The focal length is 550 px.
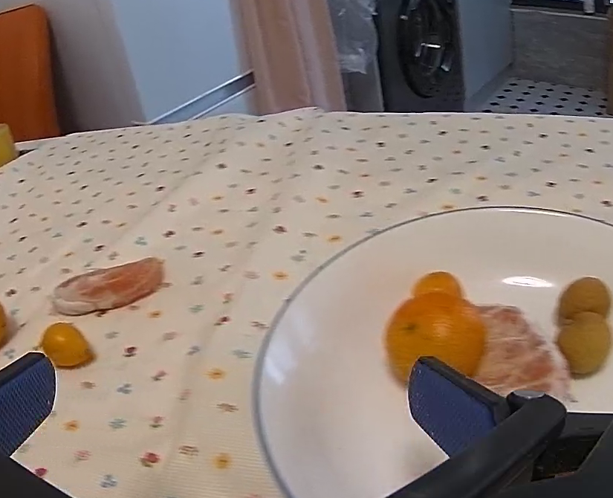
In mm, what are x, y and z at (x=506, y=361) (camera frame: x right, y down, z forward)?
(84, 47, 217)

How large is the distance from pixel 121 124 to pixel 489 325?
3.322 feet

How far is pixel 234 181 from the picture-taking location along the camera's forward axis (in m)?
0.442

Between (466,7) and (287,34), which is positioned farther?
(466,7)

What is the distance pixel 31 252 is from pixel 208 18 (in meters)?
0.877

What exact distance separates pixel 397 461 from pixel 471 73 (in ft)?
7.296

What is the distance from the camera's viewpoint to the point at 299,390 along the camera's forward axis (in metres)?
0.219

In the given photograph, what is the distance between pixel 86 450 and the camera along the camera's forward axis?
0.232m

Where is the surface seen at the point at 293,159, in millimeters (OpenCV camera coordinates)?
(-10, -72, 445)

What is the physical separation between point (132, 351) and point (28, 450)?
0.263 ft

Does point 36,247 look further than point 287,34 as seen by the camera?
No

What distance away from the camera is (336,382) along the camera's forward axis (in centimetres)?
23.4

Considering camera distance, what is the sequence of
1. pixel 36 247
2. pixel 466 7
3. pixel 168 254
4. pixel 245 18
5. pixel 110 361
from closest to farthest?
pixel 110 361 → pixel 168 254 → pixel 36 247 → pixel 245 18 → pixel 466 7

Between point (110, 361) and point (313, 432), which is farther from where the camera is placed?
point (110, 361)

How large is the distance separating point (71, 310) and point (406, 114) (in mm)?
345

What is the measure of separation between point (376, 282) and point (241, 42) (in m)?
1.067

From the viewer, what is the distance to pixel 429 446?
0.691 feet

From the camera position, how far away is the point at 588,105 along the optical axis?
221.9cm

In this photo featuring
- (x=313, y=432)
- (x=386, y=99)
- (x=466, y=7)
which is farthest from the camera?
(x=466, y=7)

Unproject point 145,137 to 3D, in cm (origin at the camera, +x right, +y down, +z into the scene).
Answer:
(-17.0, -11.8, 56.3)

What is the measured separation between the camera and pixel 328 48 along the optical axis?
1.310m

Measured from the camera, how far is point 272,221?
363 mm

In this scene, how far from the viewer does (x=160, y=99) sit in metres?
1.065
